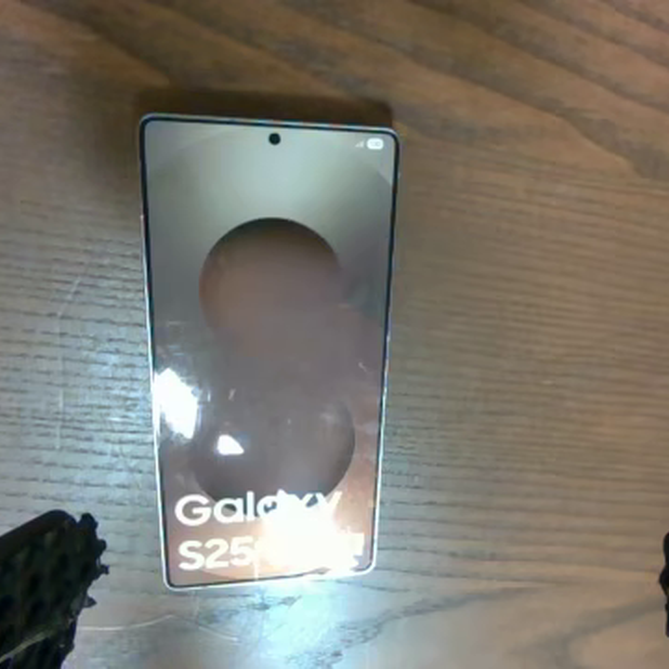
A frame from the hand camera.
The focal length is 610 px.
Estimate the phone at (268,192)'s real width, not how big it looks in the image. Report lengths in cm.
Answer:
7.7 cm.
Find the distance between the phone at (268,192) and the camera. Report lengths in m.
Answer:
0.185 m.
